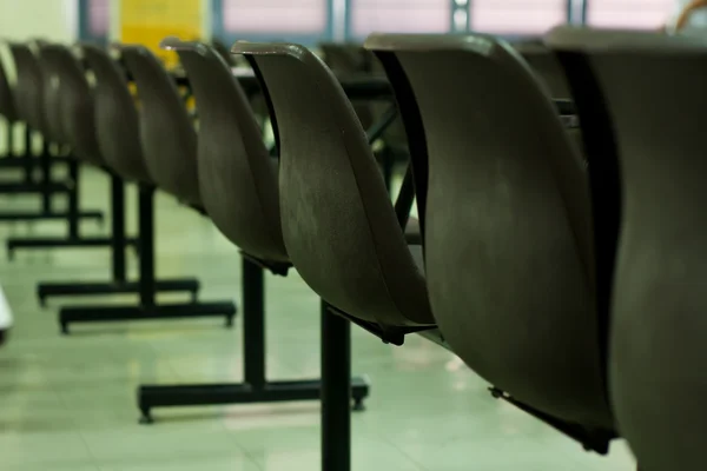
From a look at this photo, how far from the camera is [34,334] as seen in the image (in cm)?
580

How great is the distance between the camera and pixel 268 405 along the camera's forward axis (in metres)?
4.55

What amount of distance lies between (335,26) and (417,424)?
12.8 m

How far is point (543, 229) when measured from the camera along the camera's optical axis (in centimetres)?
178

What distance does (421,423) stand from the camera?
14.2 ft

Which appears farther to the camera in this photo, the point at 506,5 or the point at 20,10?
the point at 506,5

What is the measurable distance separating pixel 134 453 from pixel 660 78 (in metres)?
2.84

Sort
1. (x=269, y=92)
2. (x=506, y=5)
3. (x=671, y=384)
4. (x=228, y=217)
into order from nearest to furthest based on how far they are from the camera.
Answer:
(x=671, y=384)
(x=269, y=92)
(x=228, y=217)
(x=506, y=5)

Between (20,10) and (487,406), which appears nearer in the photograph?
(487,406)

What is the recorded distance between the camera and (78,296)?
671cm

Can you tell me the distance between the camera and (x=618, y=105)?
4.57ft

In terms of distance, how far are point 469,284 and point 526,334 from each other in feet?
0.37

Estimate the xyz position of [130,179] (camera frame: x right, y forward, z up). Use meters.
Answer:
(-0.68, 5.52, 0.17)

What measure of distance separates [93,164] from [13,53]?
2896 mm

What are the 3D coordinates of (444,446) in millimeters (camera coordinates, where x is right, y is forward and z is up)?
(202, 4036, -468)

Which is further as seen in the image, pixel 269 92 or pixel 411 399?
pixel 411 399

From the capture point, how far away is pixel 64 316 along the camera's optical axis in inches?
229

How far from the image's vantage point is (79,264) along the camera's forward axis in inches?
310

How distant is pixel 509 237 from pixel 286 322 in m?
4.37

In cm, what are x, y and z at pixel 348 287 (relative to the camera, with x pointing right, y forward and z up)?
(-1, 253, -7)

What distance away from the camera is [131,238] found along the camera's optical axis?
25.5 ft

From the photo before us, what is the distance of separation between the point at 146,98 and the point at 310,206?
2.13 m

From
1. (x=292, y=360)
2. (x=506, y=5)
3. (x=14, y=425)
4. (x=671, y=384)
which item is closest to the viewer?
(x=671, y=384)
